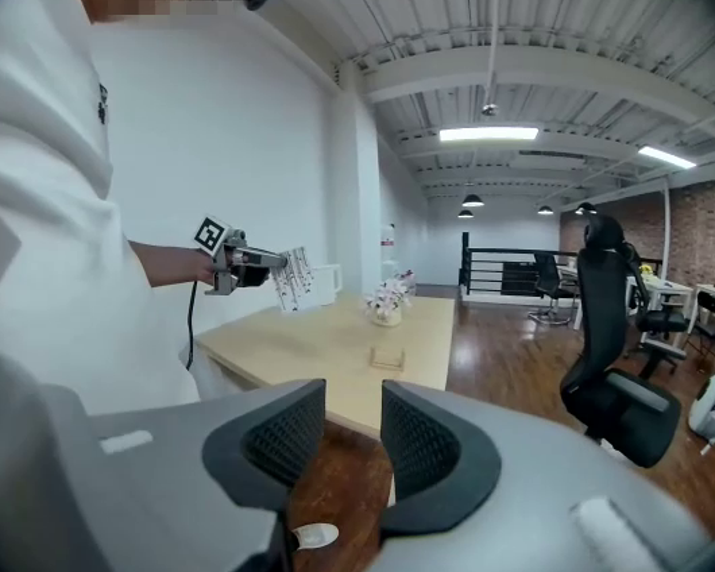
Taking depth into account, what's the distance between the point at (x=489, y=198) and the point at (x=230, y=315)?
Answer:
5.75m
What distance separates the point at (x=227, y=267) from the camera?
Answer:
0.34m
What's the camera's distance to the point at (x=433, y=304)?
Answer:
1.08m
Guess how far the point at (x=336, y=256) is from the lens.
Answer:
1.72m
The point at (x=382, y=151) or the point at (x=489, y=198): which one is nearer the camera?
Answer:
The point at (x=382, y=151)
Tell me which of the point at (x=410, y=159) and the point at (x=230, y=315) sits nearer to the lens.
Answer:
The point at (x=230, y=315)
